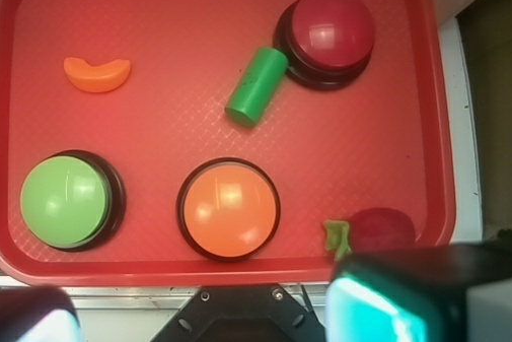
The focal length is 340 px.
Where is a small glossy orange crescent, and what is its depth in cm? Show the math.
Location: (97, 73)
Opposite edges: (66, 74), (128, 76)
Apparent size = sqrt((128 - 66)^2 + (76 - 74)^2) = 62 px
Real size: about 5.4 cm
Distance = focal length * real size / apparent size = 340 * 5.4 / 62 = 29.6 cm
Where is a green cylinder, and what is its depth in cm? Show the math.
Location: (256, 86)
Opposite edges: (237, 122), (278, 49)
Apparent size = sqrt((278 - 237)^2 + (122 - 49)^2) = 84 px
Real size: about 6.9 cm
Distance = focal length * real size / apparent size = 340 * 6.9 / 84 = 27.9 cm
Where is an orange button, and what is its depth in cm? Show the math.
Location: (230, 206)
Opposite edges: (177, 209), (280, 209)
Apparent size = 280 - 177 = 103 px
Real size: about 8.2 cm
Distance = focal length * real size / apparent size = 340 * 8.2 / 103 = 27.1 cm
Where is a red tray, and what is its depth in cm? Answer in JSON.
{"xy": [166, 20], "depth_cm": 30.8}
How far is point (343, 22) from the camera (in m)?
0.268
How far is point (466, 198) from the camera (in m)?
0.308
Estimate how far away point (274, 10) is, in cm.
30.9
